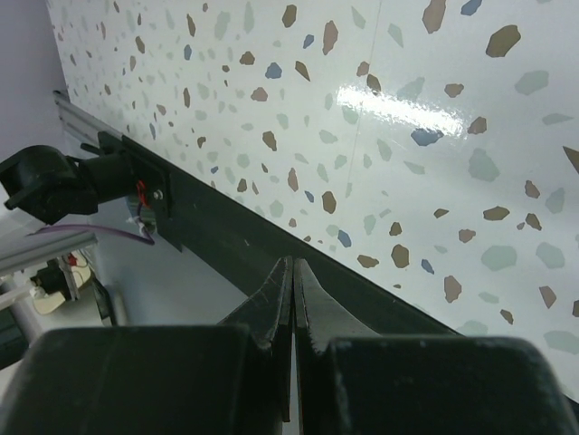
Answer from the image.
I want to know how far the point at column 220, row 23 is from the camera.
Along the camera's viewing axis, the point at column 220, row 23 is 0.30 m out.
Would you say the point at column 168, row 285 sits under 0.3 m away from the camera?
No
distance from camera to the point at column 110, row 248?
The point at column 110, row 248 appears at a camera distance of 0.74 m.
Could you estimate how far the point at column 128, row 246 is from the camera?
The distance between the lens and the point at column 128, row 246 is 0.66 m.
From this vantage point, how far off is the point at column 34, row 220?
Measured from the camera, the point at column 34, row 220 is 0.42 m away.
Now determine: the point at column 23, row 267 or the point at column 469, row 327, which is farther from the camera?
Of the point at column 23, row 267 and the point at column 469, row 327, the camera is farther from the point at column 23, row 267.
